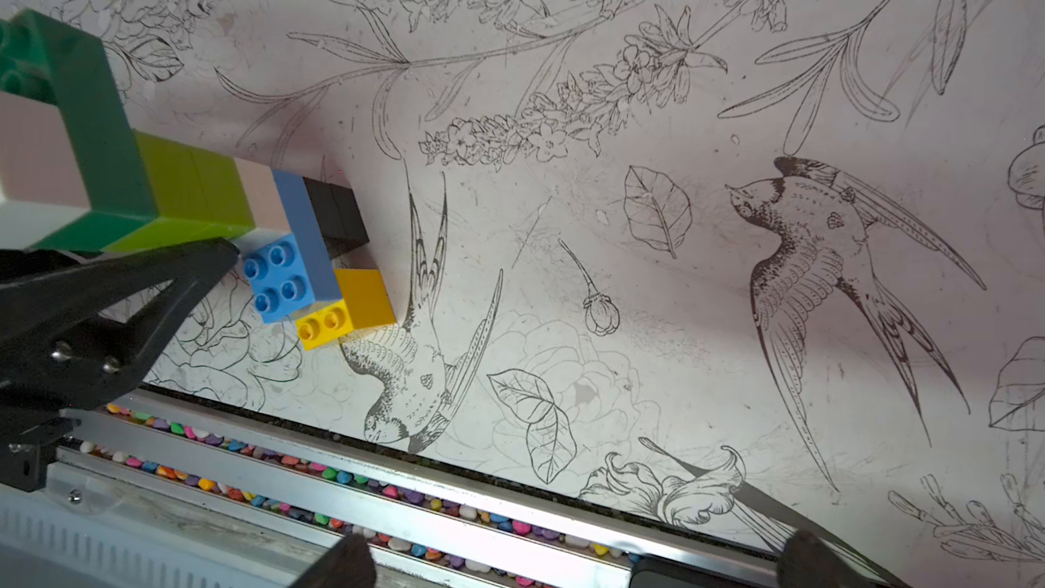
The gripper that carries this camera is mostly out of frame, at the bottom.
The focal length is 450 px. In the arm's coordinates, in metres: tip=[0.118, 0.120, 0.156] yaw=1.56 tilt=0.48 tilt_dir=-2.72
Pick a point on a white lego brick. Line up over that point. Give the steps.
White lego brick: pixel (43, 200)
Where the gripper would land: (637, 393)
Gap right in the image ≈ -0.161 m
Gap up in the image ≈ 0.075 m
Image right, in the arm's axes = (cos(yaw), sin(yaw)) = (cos(1.56), sin(1.56)) = (0.011, 1.000)
Image up, in the arm's axes = (-sin(yaw), cos(yaw)) = (-1.000, 0.011)
Move = gap right × image right + gap up × image up = -0.161 × (0.011, 1.000) + 0.075 × (-1.000, 0.011) = (-0.077, -0.160) m
Goal = tip + move = (0.118, 0.120) + (-0.077, -0.160) = (0.041, -0.040) m
Length of the move = √((-0.077)² + (-0.160)²) = 0.178 m
Already lined up (within 0.02 m)? 0.178 ≥ 0.02, so no
